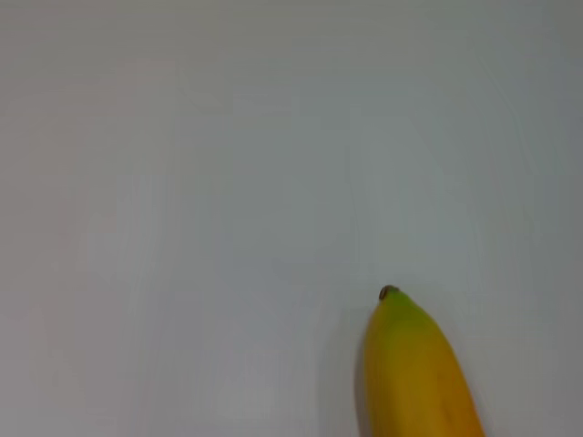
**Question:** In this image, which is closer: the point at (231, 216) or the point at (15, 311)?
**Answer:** the point at (15, 311)

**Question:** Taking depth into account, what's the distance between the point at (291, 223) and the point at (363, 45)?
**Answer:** about 154 millimetres

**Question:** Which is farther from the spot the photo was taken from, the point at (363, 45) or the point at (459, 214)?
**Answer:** the point at (363, 45)

